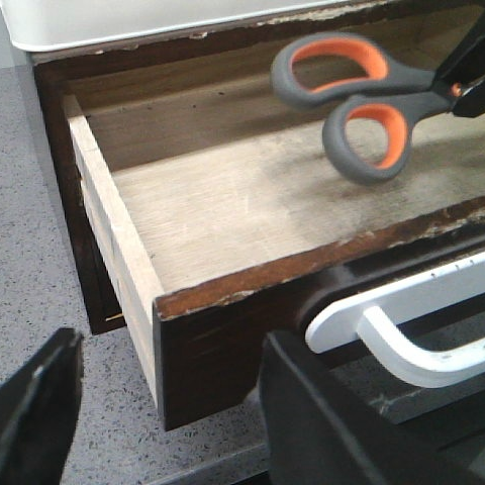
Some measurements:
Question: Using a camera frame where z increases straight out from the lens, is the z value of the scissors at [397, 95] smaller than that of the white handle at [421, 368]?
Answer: No.

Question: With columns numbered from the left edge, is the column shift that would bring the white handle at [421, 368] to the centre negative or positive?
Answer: Negative.

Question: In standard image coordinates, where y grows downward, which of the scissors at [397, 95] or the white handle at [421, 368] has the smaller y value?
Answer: The scissors.

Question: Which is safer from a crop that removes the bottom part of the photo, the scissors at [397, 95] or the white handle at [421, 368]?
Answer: The scissors.

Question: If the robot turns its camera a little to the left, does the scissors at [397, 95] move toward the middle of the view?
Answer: No.

